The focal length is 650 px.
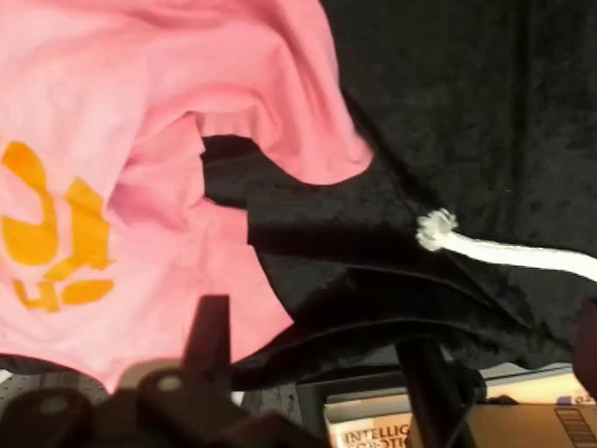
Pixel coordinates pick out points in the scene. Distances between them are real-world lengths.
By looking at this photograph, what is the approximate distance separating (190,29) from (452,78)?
15.1 centimetres

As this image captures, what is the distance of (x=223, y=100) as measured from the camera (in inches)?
13.16

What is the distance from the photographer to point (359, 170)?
380mm

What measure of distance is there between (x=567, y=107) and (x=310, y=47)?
0.159 metres

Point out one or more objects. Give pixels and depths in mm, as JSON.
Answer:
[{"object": "pink cloth", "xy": [138, 47], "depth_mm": 295}]

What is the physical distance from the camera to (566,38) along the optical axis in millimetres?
361

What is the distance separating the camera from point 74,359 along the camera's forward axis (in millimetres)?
420

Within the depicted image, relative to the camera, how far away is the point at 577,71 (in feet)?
1.215

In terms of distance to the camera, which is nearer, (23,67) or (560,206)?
(23,67)

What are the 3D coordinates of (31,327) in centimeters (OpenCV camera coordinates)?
(-16.4, 6.4, 39.5)

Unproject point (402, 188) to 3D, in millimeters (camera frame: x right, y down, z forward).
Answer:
(62, -21, 392)

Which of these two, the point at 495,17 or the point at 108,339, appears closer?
the point at 495,17

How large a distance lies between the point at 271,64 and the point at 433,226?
145 millimetres

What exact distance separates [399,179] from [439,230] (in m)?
0.041

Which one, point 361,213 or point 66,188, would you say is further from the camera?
point 361,213

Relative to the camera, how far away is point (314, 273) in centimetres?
41.9

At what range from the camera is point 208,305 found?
0.484ft

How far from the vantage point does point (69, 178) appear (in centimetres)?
30.5
